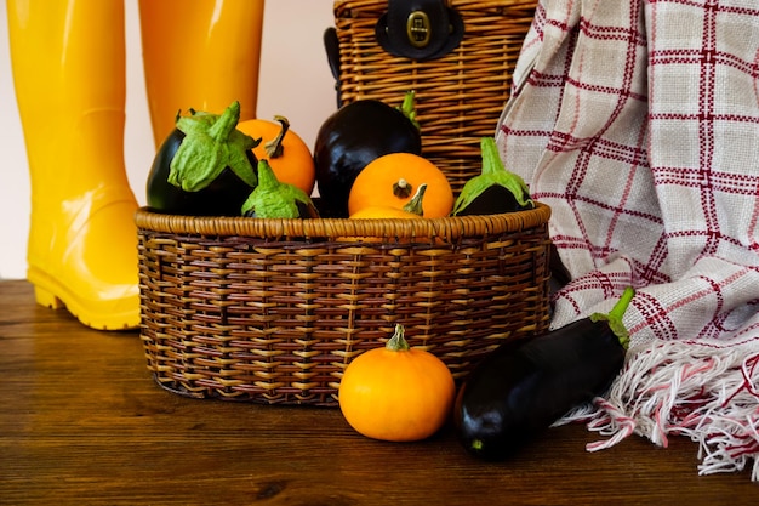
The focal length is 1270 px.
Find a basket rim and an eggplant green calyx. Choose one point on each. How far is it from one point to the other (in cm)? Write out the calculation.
Basket rim: at (342, 223), depth ≈ 104.2 cm
Eggplant green calyx: at (211, 151), depth ≈ 108.6 cm
Difference across the image ≈ 13.0 cm
Depth difference = 108.6 - 104.2 = 4.4 cm
Distance = √(difference across the image² + depth difference²) = √(13.0² + 4.4²) = 13.7 cm
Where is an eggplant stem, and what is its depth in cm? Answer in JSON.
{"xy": [617, 317], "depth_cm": 110.5}
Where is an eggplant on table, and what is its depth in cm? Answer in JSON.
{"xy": [538, 382], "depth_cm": 99.8}
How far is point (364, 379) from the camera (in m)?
1.007
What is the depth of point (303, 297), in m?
1.062
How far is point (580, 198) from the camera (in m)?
1.428
